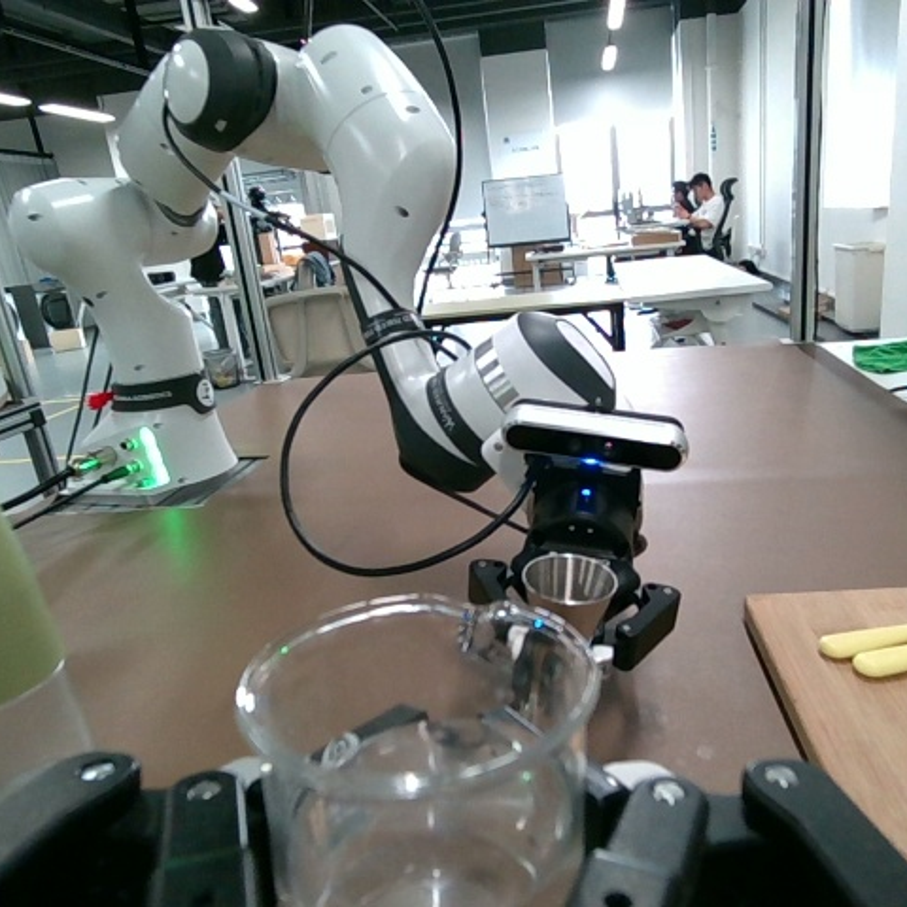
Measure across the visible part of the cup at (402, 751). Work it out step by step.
Actual size ≈ 4.9 cm
Edges: (257, 751), (582, 751)
Apparent size = 582 − 257 = 325 px
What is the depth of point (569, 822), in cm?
11.0
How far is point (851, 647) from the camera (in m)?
0.466
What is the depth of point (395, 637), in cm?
14.7
